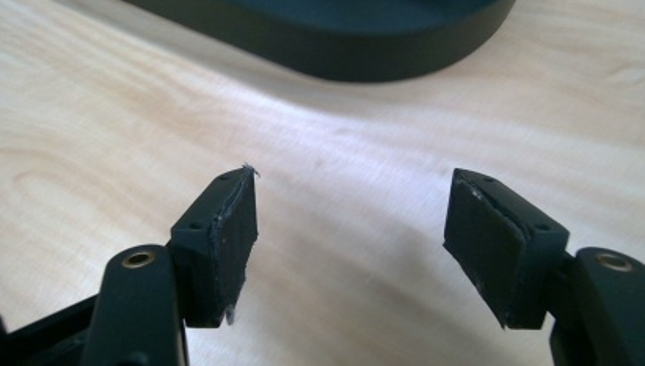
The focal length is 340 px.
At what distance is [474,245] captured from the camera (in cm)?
8.5

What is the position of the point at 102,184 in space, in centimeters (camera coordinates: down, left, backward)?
(0.1, 8.7, -13.5)

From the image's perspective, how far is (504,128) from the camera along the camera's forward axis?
0.135 metres

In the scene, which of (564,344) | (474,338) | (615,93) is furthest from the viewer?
(615,93)

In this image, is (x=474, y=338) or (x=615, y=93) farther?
(x=615, y=93)

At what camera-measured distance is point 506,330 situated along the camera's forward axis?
0.366ft

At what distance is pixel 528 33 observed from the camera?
0.150 metres

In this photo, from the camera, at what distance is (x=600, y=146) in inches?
5.15

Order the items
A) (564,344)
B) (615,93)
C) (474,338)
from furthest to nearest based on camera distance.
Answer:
(615,93)
(474,338)
(564,344)

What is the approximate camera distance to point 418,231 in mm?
123

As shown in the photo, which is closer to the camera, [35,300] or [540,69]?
[35,300]

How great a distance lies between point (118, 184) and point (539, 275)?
14.3cm

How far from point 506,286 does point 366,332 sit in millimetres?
54

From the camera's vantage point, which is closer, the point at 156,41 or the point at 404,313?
the point at 404,313

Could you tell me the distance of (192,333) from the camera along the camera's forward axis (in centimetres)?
11.5

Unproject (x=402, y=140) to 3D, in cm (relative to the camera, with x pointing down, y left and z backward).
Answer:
(-1.7, -3.2, -13.6)

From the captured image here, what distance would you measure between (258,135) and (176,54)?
0.059m

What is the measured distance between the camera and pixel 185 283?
0.069 metres

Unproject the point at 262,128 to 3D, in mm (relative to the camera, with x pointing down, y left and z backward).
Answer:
(-23, 24, -140)

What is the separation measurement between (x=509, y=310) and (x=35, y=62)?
21.0 cm

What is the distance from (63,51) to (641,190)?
25.0 cm

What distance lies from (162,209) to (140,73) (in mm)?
67

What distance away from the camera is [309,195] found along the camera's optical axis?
13.0cm
